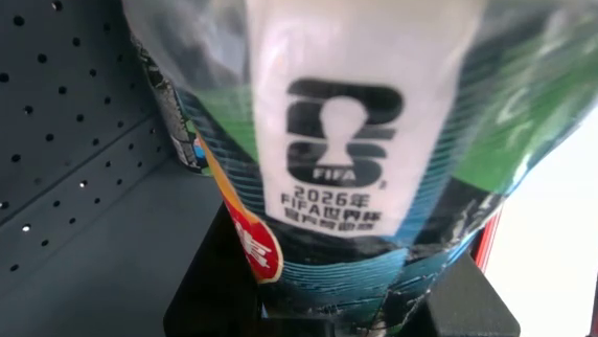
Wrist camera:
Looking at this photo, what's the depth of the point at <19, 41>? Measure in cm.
Around 19.9 centimetres

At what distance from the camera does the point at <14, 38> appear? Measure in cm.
Around 19.6 centimetres

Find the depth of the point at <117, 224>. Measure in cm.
Around 30.9 centimetres

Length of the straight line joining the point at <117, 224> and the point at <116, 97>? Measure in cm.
Around 11.7 centimetres

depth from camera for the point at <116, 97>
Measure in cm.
Around 27.1 centimetres

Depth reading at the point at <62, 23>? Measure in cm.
Around 21.5 centimetres

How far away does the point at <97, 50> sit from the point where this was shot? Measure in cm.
Around 24.2 centimetres

